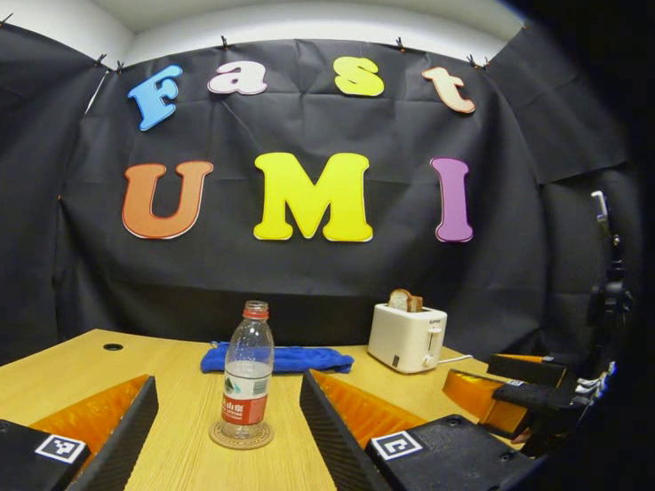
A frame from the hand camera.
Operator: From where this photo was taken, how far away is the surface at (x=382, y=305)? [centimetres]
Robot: 68.6
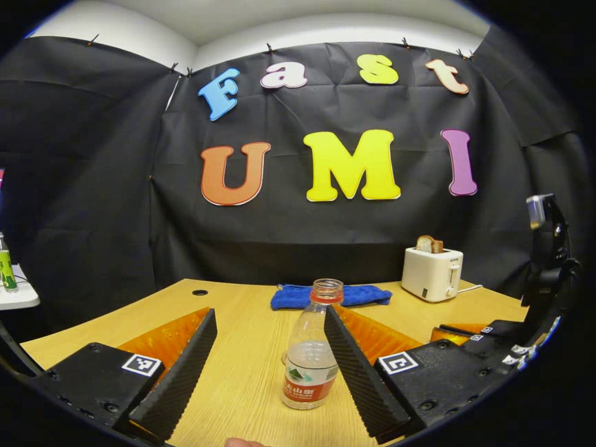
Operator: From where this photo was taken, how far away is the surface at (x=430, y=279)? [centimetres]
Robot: 48.3
